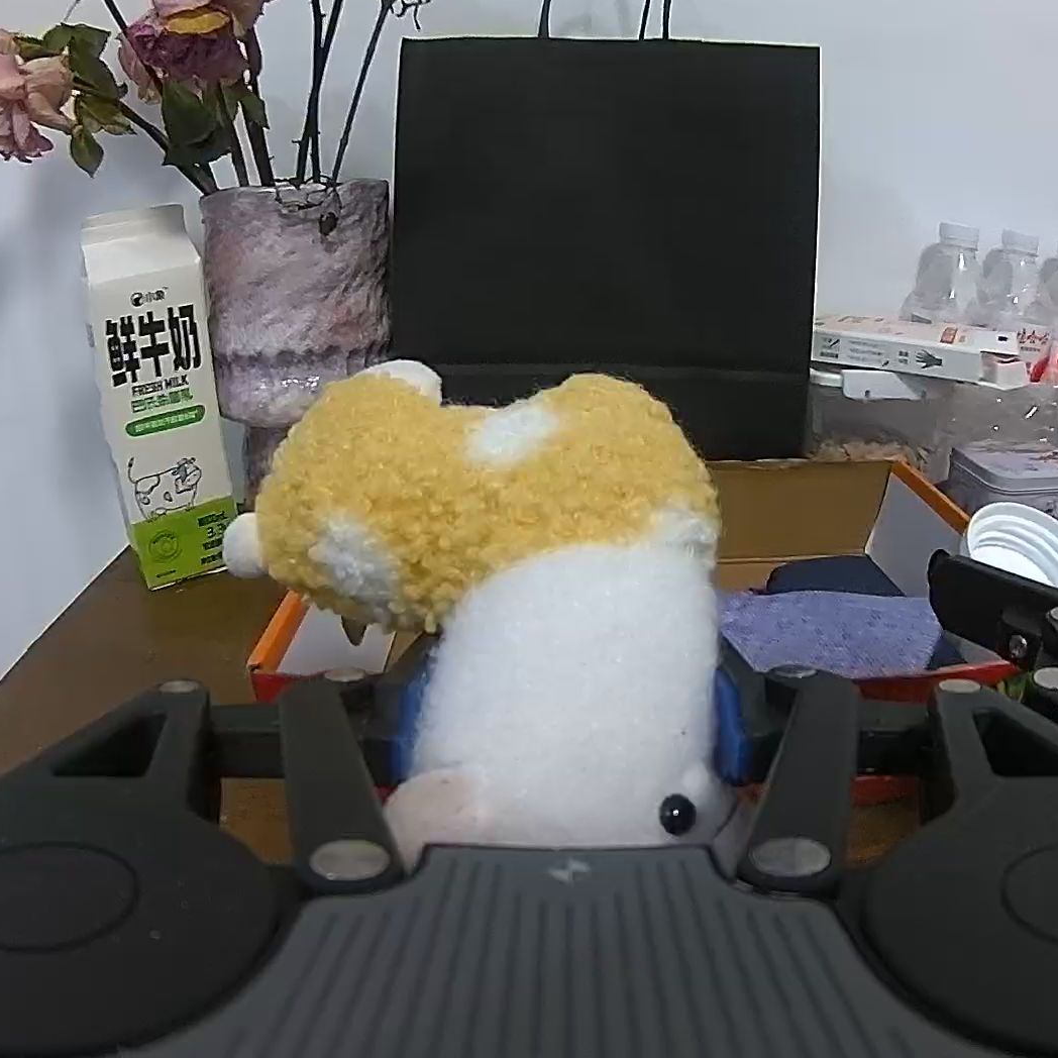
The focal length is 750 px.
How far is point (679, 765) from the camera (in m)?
0.098
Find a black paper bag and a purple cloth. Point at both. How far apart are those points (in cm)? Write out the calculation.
Black paper bag: at (612, 208), depth ~ 41.8 cm
Purple cloth: at (853, 636), depth ~ 32.6 cm
Gap across the image ~ 25.1 cm
Depth gap = 41.8 - 32.6 = 9.2 cm
Straight-line distance = sqrt(gap across the image**2 + depth gap**2) = sqrt(25.1**2 + 9.2**2) = 26.7 cm
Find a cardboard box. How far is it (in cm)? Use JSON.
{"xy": [965, 353], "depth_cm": 41.8}
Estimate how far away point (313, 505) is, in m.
0.140
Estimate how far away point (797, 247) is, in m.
0.415
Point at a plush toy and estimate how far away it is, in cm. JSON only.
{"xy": [544, 531], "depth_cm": 12.7}
